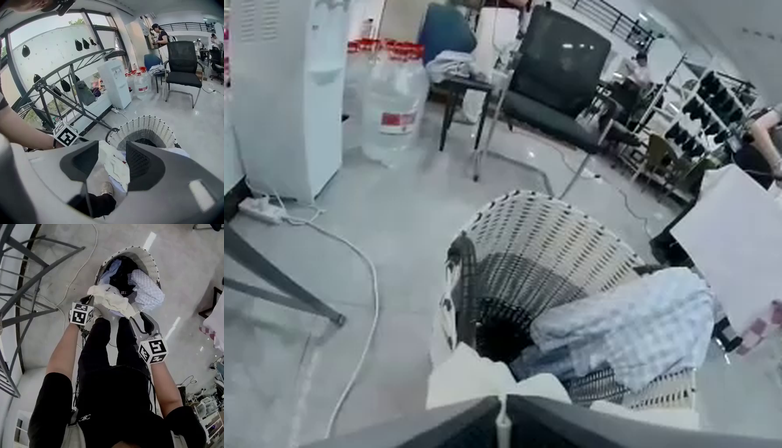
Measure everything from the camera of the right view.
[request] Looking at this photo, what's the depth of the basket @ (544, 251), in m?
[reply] 0.499
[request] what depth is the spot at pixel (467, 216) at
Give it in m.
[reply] 1.022
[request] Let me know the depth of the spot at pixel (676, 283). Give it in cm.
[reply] 32.2
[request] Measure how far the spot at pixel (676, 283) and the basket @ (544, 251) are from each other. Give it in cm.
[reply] 25.7
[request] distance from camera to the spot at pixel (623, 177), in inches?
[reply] 117.7
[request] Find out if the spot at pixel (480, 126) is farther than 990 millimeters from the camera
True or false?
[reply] true
